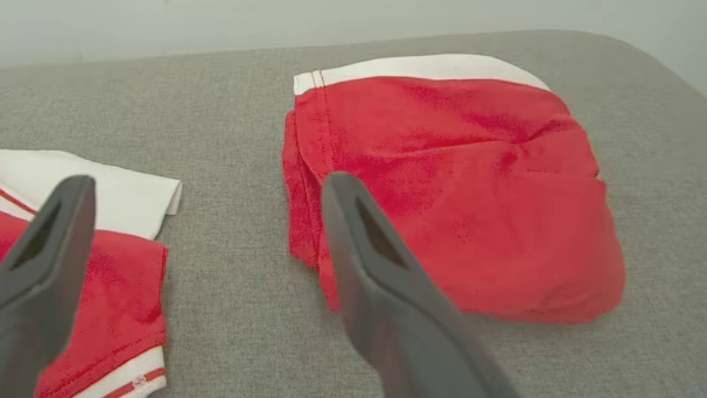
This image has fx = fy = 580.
### Is distance camera to point 258,251 smaller than 500 mm? Return a boolean.
true

### What distance is point 382,350 from the camera at? (in millimetres) Just the number.
87

### What is the depth value of point 247,152? (in millimetres) Just the number.
356

### Of point 627,236 and point 690,351, which has the smaller depth?
point 690,351

### does the camera sit more than 64 mm from point 84,189
Return a boolean.
true

### distance camera point 481,100
(in millimetres) Just the number.
312

### Measure the straight-line distance from point 258,251 to point 627,236. (in millimetres) Just the number.
196

